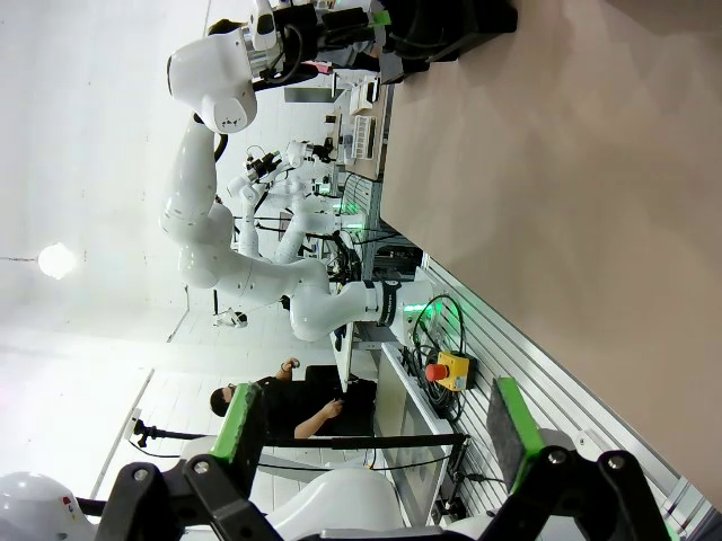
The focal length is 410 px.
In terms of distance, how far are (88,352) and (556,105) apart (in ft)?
15.019

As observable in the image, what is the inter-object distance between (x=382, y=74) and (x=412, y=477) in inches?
43.66

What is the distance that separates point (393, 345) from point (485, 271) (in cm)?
83.2

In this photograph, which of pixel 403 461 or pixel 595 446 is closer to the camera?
pixel 595 446

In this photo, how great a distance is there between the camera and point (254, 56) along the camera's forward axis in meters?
0.518

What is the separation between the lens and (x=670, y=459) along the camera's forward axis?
232mm

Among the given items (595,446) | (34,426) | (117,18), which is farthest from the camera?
(117,18)

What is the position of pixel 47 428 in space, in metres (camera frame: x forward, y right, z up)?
(2.480, -2.583, -1.238)

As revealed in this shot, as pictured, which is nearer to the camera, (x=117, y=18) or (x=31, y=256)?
(x=117, y=18)

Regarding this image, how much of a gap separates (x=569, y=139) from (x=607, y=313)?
198 millimetres

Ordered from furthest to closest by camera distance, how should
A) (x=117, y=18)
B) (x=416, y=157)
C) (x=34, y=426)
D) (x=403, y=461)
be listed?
(x=117, y=18)
(x=34, y=426)
(x=403, y=461)
(x=416, y=157)

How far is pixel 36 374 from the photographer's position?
3.072 meters

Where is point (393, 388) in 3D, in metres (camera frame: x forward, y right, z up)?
(1.269, 0.100, -0.351)

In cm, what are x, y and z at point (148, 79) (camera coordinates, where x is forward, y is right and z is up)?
(417.6, -266.0, 248.1)

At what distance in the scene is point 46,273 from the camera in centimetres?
433.1

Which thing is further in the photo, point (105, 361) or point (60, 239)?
point (60, 239)

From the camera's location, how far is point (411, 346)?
1.126 metres

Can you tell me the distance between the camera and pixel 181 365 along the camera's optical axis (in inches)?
145.88

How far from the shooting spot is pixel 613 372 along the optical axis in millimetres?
320

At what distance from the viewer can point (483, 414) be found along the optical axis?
817mm

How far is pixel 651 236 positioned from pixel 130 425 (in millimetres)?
3501

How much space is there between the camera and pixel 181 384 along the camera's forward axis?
3413 millimetres

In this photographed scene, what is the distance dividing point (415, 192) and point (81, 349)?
4.267m
